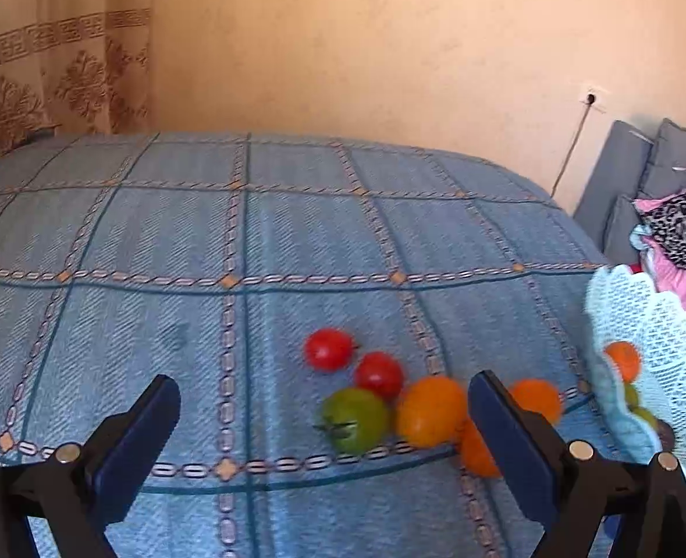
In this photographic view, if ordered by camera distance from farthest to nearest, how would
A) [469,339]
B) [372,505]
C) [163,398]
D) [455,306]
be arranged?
1. [455,306]
2. [469,339]
3. [372,505]
4. [163,398]

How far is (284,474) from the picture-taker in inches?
6.14

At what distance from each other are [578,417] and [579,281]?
0.17m

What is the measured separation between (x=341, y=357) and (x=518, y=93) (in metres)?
1.22

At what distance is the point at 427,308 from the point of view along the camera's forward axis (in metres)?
0.26

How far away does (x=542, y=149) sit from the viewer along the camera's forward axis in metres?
1.16

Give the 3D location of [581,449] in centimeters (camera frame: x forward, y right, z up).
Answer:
(6.4, 5.7, -4.0)

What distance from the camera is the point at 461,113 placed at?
104.6 cm

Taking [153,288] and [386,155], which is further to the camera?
[386,155]

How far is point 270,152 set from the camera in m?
0.41

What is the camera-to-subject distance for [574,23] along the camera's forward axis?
2.672ft

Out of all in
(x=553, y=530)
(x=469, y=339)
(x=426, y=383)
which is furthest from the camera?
(x=469, y=339)

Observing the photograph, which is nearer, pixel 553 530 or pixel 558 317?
pixel 553 530

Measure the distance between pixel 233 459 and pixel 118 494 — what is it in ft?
0.34

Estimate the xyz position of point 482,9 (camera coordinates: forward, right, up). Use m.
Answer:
(0.804, 0.443, 0.820)

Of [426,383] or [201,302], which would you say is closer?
[426,383]

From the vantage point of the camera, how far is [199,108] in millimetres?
915

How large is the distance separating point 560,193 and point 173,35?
1.54m

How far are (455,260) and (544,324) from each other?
0.321 ft

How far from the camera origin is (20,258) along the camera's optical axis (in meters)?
0.20

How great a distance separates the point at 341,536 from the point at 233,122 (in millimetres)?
1072

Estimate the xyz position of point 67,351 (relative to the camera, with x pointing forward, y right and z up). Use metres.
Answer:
(0.165, -0.165, -0.045)

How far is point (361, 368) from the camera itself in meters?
0.19
